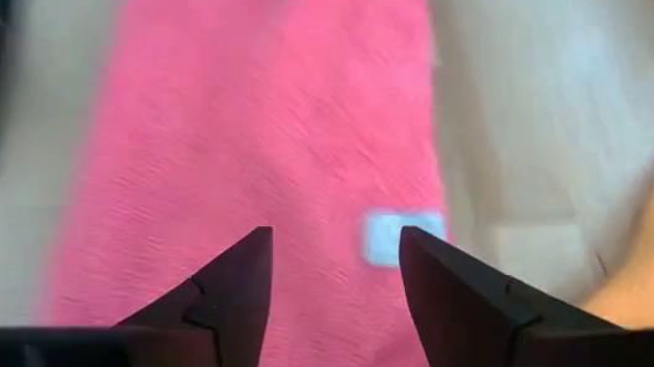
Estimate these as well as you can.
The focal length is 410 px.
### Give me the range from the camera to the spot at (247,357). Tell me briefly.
It's 84 millimetres away.

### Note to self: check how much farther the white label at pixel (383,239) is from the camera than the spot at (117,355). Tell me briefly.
The white label at pixel (383,239) sits 128 millimetres further back.

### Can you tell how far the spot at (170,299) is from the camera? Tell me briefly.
About 65 millimetres.

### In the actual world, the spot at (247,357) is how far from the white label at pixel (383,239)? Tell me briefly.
Estimated: 89 millimetres.

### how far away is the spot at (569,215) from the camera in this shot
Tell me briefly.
Its depth is about 180 millimetres.

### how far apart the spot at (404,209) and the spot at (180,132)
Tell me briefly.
~98 millimetres

